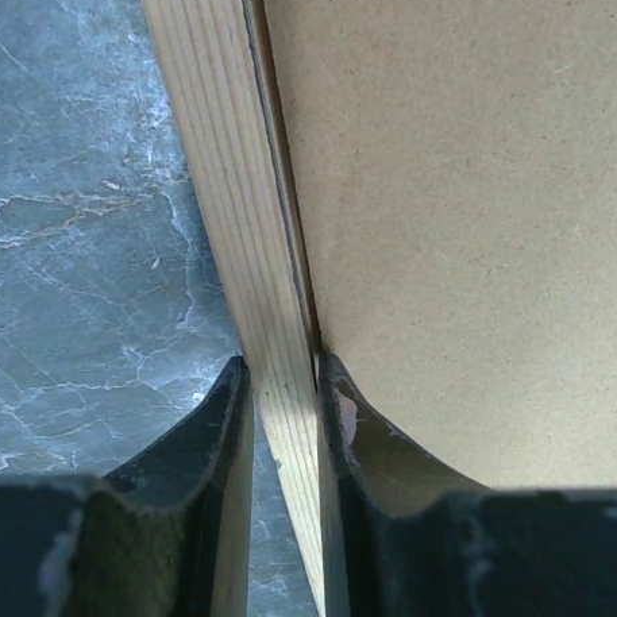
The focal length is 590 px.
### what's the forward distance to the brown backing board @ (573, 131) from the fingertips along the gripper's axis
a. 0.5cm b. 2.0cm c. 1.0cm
b. 2.0cm

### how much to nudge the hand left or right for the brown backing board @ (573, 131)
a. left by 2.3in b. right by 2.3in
b. right by 2.3in

